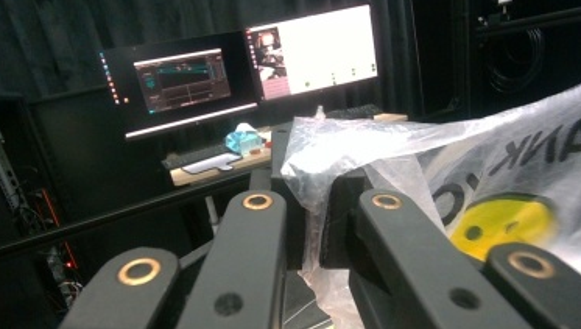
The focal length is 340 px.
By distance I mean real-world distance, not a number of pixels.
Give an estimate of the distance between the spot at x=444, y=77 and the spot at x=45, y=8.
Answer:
1.83 metres
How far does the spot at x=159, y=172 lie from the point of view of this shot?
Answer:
1.76 metres
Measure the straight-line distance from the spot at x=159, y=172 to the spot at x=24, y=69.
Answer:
0.77 metres
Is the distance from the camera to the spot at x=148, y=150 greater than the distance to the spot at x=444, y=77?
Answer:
yes
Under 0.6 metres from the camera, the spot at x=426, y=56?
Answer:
no
